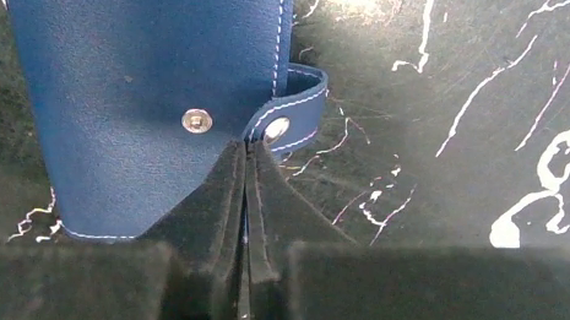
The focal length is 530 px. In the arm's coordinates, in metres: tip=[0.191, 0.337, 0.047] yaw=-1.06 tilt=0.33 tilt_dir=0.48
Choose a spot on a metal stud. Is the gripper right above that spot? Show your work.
Metal stud: at (195, 118)
Spot straight below the gripper: (226, 89)
Error right in the image ≈ -0.008 m
Error up in the image ≈ 0.007 m (measured parallel to the ground, though from here the point appears below the landing spot)
Image right, in the arm's axes = (cos(yaw), sin(yaw)) = (cos(-1.06), sin(-1.06)) = (0.489, -0.872)
Image up, in the arm's axes = (-sin(yaw), cos(yaw)) = (0.872, 0.489)
Move = error right × image right + error up × image up = -0.008 × (0.489, -0.872) + 0.007 × (0.872, 0.489) = (0.002, 0.010) m
Goal = tip + move = (0.191, 0.337) + (0.002, 0.010) = (0.193, 0.347) m
Length of the move = √(0.002² + 0.010²) = 0.010 m
Lined up (within 0.02 m)? 0.010 < 0.02, so yes
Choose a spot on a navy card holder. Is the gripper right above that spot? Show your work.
Navy card holder: at (152, 10)
Spot straight below the gripper: (226, 89)
Error right in the image ≈ -0.016 m
Error up in the image ≈ 0.040 m
Image right, in the arm's axes = (cos(yaw), sin(yaw)) = (cos(-1.06), sin(-1.06)) = (0.489, -0.872)
Image up, in the arm's axes = (-sin(yaw), cos(yaw)) = (0.872, 0.489)
Move = error right × image right + error up × image up = -0.016 × (0.489, -0.872) + 0.040 × (0.872, 0.489) = (0.027, 0.034) m
Goal = tip + move = (0.191, 0.337) + (0.027, 0.034) = (0.218, 0.371) m
Length of the move = √(0.027² + 0.034²) = 0.043 m
Lined up (within 0.02 m)? 0.043 ≥ 0.02, so no
